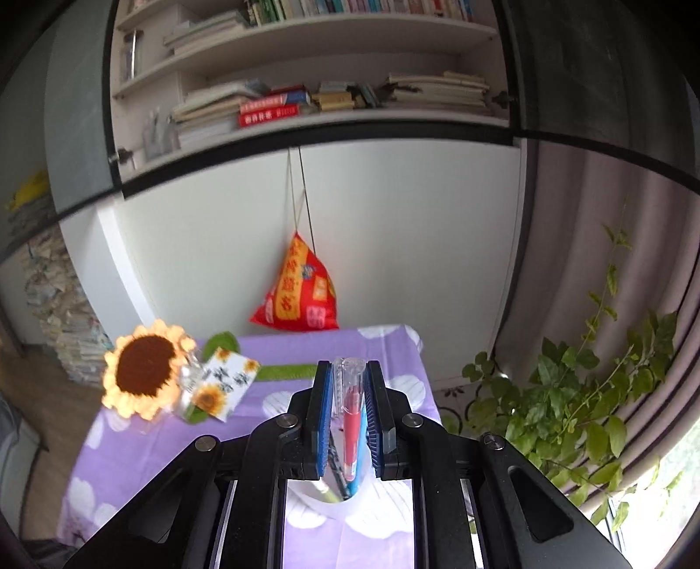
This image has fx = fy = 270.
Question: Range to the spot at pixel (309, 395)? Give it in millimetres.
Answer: 95 millimetres

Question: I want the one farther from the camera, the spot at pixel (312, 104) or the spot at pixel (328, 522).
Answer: The spot at pixel (312, 104)

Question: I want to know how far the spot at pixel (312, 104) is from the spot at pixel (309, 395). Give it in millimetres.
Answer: 616 millimetres

